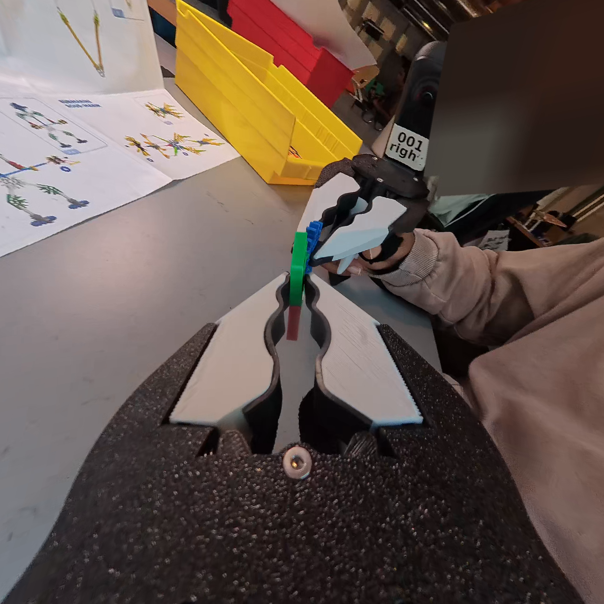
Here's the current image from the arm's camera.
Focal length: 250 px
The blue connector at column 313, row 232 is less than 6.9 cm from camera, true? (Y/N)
N
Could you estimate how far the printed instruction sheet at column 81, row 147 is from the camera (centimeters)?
24.3 cm
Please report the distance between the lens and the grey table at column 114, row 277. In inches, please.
7.3 in
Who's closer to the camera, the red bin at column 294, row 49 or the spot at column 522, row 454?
The spot at column 522, row 454
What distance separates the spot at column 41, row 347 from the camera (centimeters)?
14.0 cm
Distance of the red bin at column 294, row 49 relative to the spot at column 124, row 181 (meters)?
0.621 m
